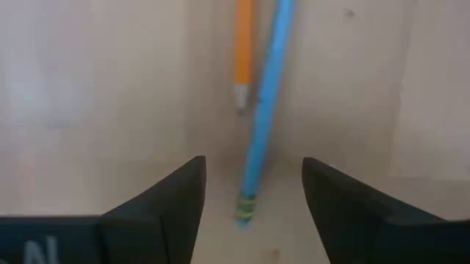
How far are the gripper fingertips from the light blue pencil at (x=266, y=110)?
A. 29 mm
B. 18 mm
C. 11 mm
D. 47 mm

A

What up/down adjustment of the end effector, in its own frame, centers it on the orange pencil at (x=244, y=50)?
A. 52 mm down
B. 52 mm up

B

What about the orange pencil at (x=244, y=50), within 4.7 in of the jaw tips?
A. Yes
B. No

A

